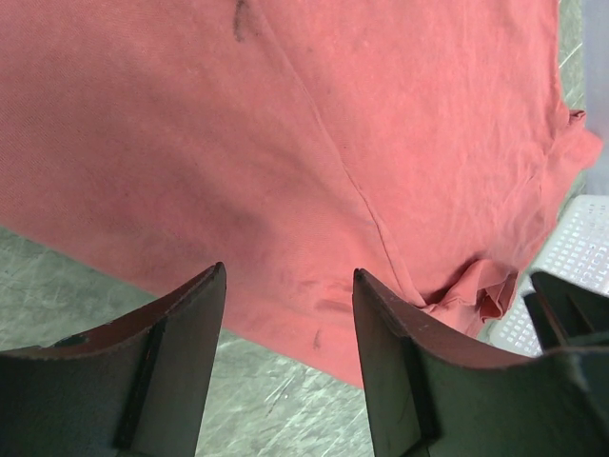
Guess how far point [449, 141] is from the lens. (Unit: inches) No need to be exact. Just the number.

12

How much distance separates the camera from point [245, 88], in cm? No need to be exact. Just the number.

17

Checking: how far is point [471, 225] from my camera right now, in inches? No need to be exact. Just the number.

15

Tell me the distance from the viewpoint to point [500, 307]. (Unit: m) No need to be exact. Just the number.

0.50

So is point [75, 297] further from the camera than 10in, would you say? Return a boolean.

False

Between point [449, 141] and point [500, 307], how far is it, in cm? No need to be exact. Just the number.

30

